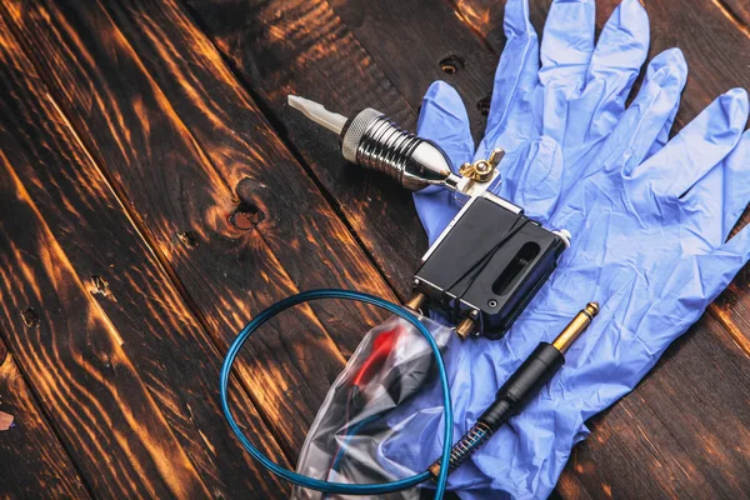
Measure the gold metal connector at (575, 328) for me, longest side.
=> 3.0 cm.
